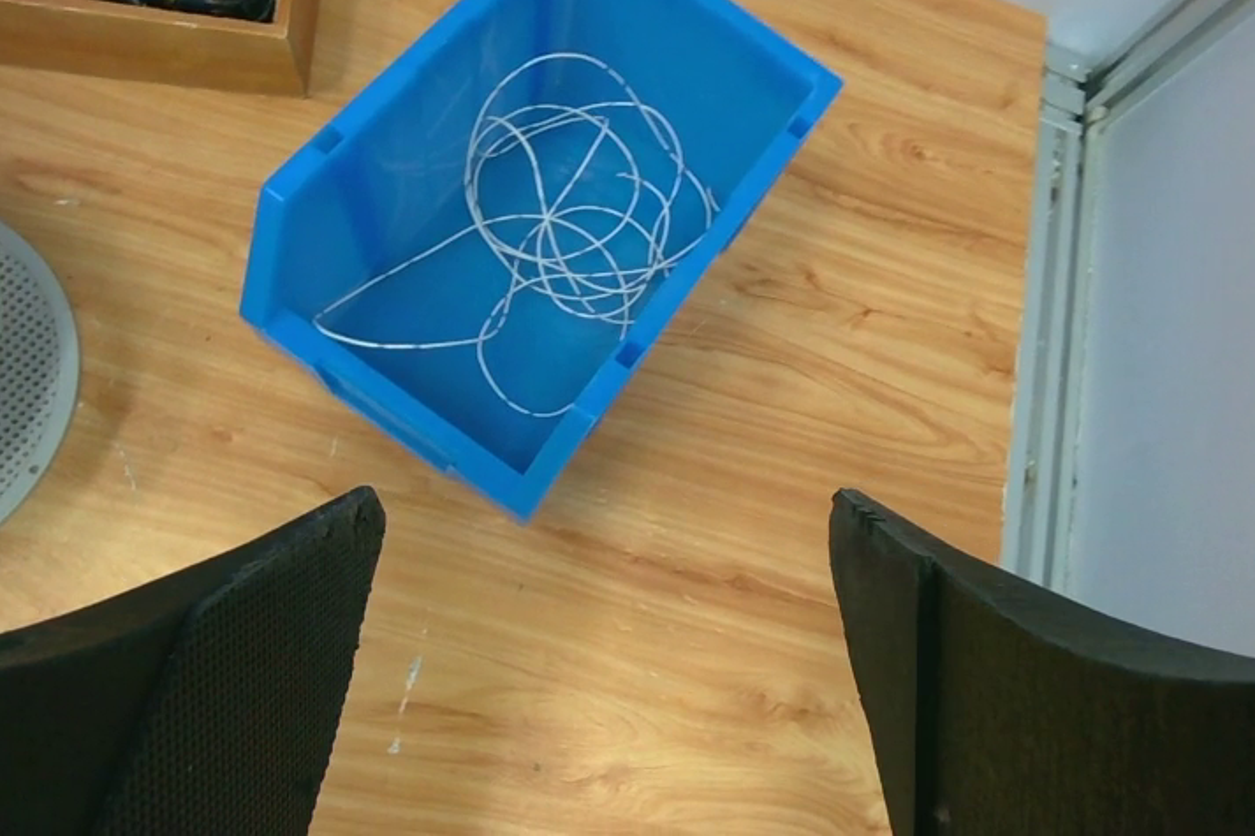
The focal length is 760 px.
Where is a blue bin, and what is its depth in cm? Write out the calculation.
Pixel: (361, 206)
Edges: (373, 81), (680, 305)
Apparent size = √((680 - 373)² + (305 - 81)²) = 380 px
Physical size ≈ 15.0 cm
Depth = focal length × physical size / apparent size = 760 × 15.0 / 380 = 30.0 cm
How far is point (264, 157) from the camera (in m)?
0.398
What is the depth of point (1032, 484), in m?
0.480
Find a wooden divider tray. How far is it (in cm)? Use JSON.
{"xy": [60, 30], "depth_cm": 36.2}
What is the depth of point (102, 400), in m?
0.352
